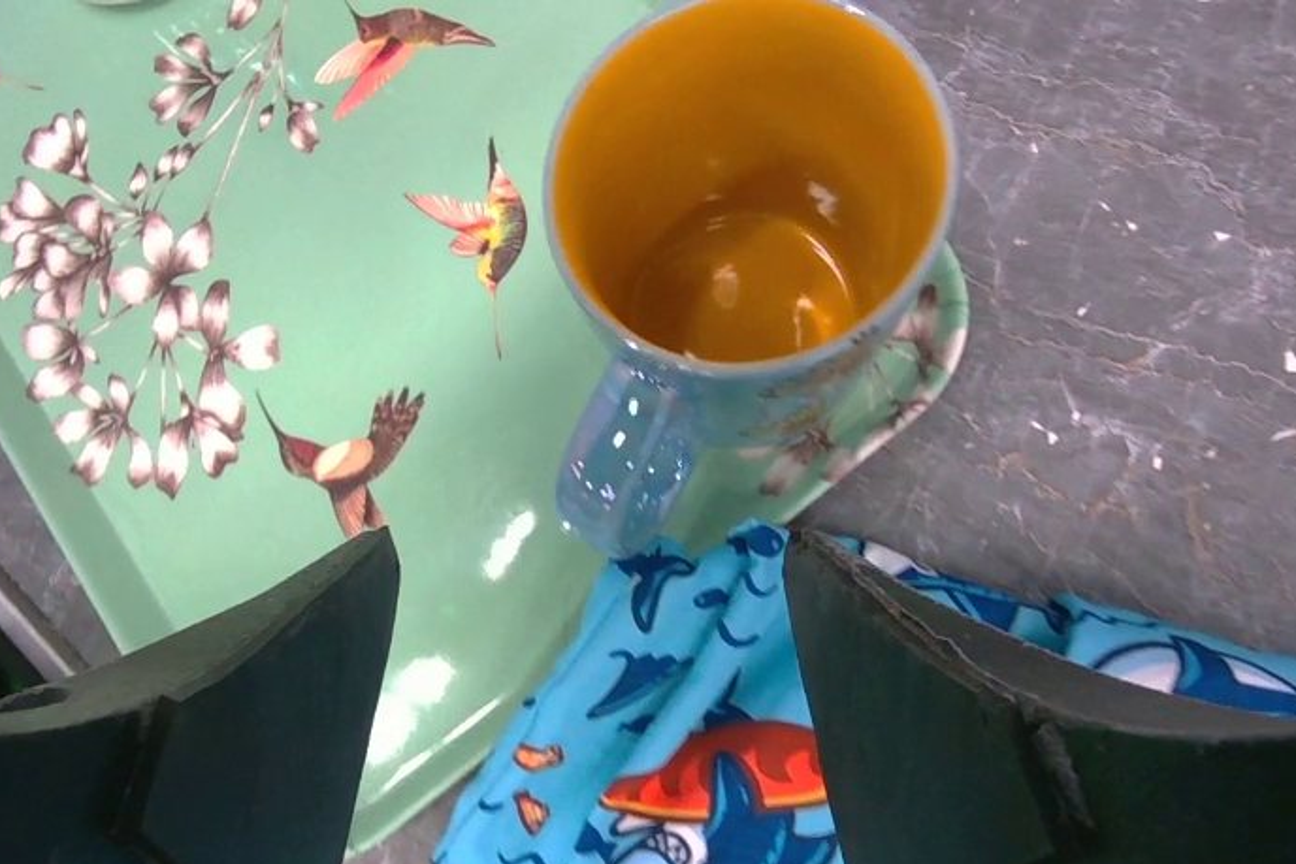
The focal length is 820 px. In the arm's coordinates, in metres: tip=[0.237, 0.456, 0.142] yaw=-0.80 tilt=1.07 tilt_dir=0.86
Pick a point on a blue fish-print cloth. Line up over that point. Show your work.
Blue fish-print cloth: at (643, 799)
Going straight down, the gripper lands at: (622, 556)
Gap right in the picture ≈ -0.004 m
Gap up in the picture ≈ -0.069 m
Picture right, in the arm's axes = (cos(yaw), sin(yaw)) = (cos(-0.80), sin(-0.80)) = (0.697, -0.717)
Picture up, in the arm's axes = (-sin(yaw), cos(yaw)) = (0.717, 0.697)
Move = gap right × picture right + gap up × picture up = -0.004 × (0.697, -0.717) + (-0.069) × (0.717, 0.697) = (-0.052, -0.045) m
Goal = tip + move = (0.237, 0.456) + (-0.052, -0.045) = (0.185, 0.411) m
Length of the move = √((-0.052)² + (-0.045)²) = 0.069 m
Lined up before moving (within 0.02 m)? 0.069 ≥ 0.02, so no
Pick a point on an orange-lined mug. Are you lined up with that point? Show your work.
Orange-lined mug: at (752, 160)
Going straight down, the gripper lands at: (622, 556)
Gap right in the picture ≈ 0.035 m
Gap up in the picture ≈ 0.114 m
Picture right, in the arm's axes = (cos(yaw), sin(yaw)) = (cos(-0.80), sin(-0.80)) = (0.697, -0.717)
Picture up, in the arm's axes = (-sin(yaw), cos(yaw)) = (0.717, 0.697)
Move = gap right × picture right + gap up × picture up = 0.035 × (0.697, -0.717) + 0.114 × (0.717, 0.697) = (0.106, 0.054) m
Goal = tip + move = (0.237, 0.456) + (0.106, 0.054) = (0.343, 0.510) m
Length of the move = √(0.106² + 0.054²) = 0.119 m
Lined up (within 0.02 m)? 0.119 ≥ 0.02, so no
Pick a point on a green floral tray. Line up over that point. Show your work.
Green floral tray: at (170, 183)
Going straight down, the gripper lands at: (622, 556)
Gap right in the picture ≈ -0.195 m
Gap up in the picture ≈ 0.156 m
Picture right, in the arm's axes = (cos(yaw), sin(yaw)) = (cos(-0.80), sin(-0.80)) = (0.697, -0.717)
Picture up, in the arm's axes = (-sin(yaw), cos(yaw)) = (0.717, 0.697)
Move = gap right × picture right + gap up × picture up = -0.195 × (0.697, -0.717) + 0.156 × (0.717, 0.697) = (-0.024, 0.249) m
Goal = tip + move = (0.237, 0.456) + (-0.024, 0.249) = (0.213, 0.705) m
Length of the move = √((-0.024)² + 0.249²) = 0.250 m
Lined up before moving (within 0.02 m)? 0.250 ≥ 0.02, so no
